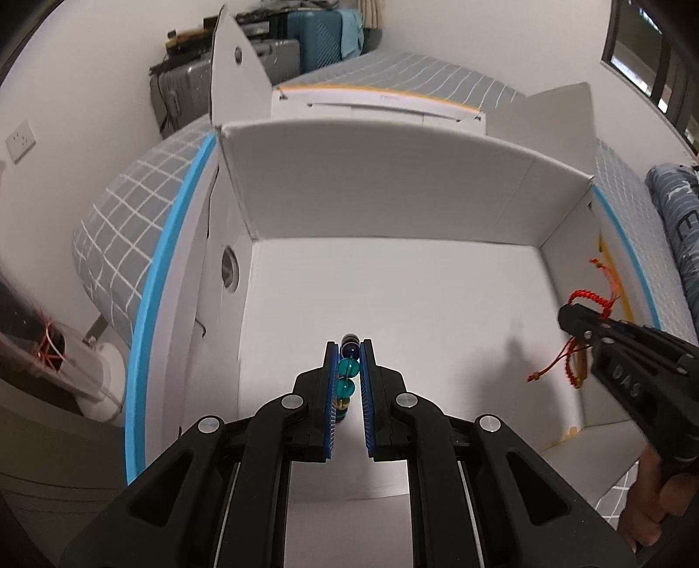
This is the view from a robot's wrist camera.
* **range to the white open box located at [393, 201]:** 206 mm.
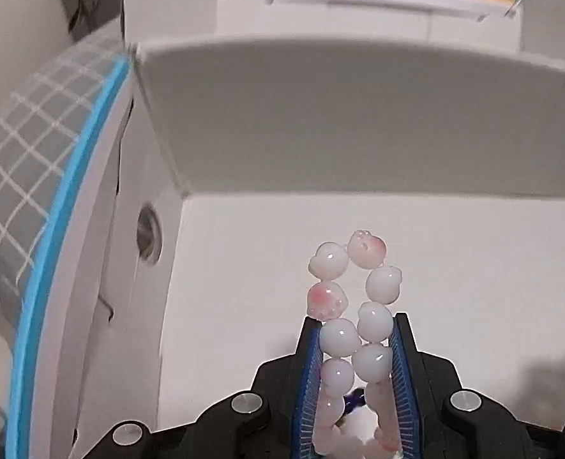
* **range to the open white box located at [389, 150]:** 226 mm.
